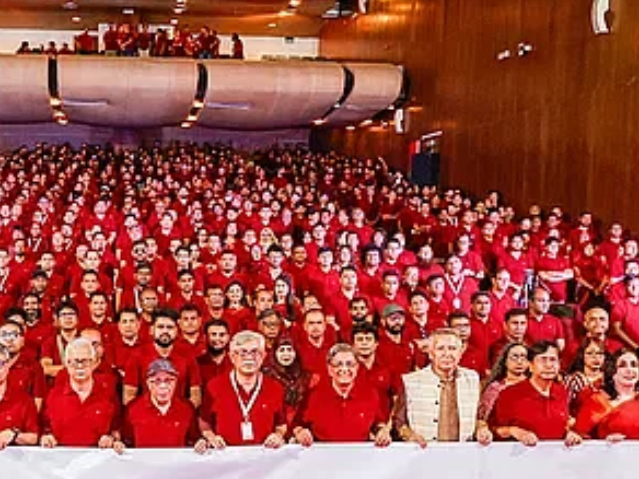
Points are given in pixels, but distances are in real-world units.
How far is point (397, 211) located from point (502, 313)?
32.8 ft

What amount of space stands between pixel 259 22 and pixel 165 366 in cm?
3087

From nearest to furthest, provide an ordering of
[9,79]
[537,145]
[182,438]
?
1. [182,438]
2. [537,145]
3. [9,79]

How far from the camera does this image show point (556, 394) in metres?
5.78

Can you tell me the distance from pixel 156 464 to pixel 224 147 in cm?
2723

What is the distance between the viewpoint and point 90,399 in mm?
5237

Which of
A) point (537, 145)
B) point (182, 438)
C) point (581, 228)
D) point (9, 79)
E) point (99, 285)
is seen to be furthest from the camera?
point (9, 79)

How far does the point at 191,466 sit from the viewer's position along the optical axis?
4878 mm

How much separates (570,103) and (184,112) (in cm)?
1107

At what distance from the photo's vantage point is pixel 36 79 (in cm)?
2271

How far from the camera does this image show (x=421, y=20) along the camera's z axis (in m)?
25.0

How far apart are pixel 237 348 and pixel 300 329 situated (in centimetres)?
229

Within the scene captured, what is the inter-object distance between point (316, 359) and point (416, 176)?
56.7 feet

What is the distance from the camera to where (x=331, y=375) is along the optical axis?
5.60m

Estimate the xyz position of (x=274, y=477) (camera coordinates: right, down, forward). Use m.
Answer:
(-0.26, 1.36, 5.02)

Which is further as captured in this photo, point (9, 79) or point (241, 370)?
point (9, 79)

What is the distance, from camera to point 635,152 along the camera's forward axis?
1511cm

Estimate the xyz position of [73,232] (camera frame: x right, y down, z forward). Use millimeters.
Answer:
(-3872, -110, 13710)

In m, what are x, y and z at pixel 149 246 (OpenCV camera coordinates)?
(-2.25, 0.09, 11.68)

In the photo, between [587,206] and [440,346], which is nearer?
[440,346]

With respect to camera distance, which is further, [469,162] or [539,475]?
[469,162]

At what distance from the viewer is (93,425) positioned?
17.0ft

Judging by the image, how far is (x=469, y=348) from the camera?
26.8 ft
